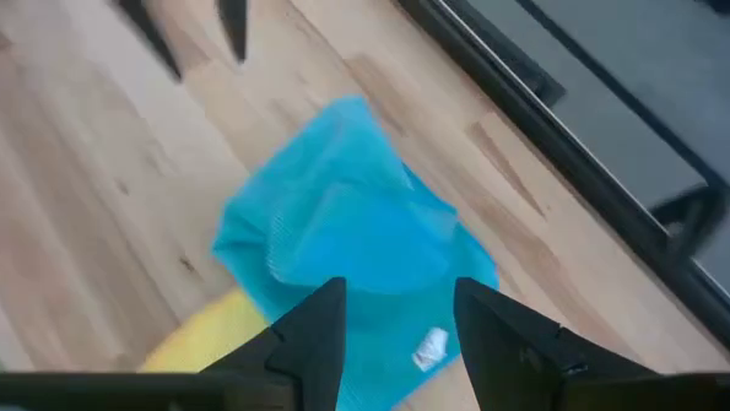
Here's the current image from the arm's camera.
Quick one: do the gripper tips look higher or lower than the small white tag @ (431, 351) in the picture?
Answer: higher
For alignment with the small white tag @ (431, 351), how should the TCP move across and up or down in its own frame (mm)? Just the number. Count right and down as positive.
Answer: (+34, +119)
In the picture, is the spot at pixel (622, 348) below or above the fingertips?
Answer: below
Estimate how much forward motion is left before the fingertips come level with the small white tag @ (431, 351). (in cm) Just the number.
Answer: 12
